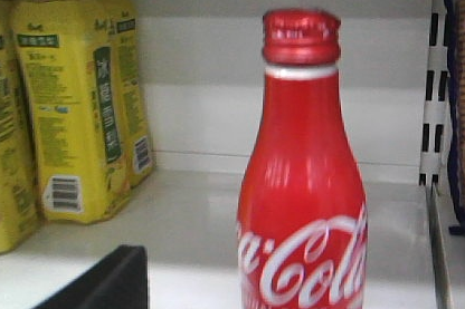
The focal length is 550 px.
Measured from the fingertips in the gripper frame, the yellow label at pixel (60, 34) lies 17.8 centimeters to the left, 0.5 centimeters up and 29.8 centimeters forward.
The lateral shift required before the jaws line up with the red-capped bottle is 0.5 centimeters to the left.
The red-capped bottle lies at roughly 19.7 centimeters from the camera.
